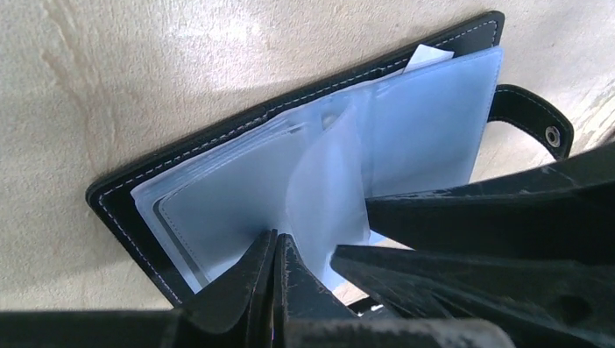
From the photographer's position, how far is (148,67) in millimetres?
95

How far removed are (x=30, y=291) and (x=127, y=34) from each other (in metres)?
0.090

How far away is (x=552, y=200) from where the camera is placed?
122 mm

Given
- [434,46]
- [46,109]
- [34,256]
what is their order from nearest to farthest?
[46,109]
[34,256]
[434,46]

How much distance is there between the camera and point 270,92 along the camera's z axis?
11.9 cm

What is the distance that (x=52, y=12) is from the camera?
3.09 inches

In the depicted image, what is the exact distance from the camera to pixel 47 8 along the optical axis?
0.078 metres

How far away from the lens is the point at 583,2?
17.5 centimetres

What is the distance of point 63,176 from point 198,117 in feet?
0.132

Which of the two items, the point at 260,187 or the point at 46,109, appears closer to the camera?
the point at 46,109

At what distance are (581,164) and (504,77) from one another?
2.76 inches

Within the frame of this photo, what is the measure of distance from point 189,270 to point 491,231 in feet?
0.366

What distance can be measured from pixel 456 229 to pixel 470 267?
3.5 cm

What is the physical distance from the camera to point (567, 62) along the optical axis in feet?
0.662

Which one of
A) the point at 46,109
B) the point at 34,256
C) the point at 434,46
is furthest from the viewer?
the point at 434,46

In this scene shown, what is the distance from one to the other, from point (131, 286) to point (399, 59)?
12.9 cm

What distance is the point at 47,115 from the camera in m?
0.090

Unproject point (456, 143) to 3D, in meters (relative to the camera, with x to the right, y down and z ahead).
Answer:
(0.067, -0.014, 0.170)

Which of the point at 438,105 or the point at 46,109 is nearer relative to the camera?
the point at 46,109

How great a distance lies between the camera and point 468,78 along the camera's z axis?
0.148 metres

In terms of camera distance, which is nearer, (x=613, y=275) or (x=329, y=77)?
(x=613, y=275)

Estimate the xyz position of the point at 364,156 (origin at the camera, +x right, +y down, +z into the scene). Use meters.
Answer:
(0.022, -0.007, 0.148)

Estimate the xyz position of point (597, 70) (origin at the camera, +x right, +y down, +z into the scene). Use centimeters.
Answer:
(17.0, -6.1, 22.5)
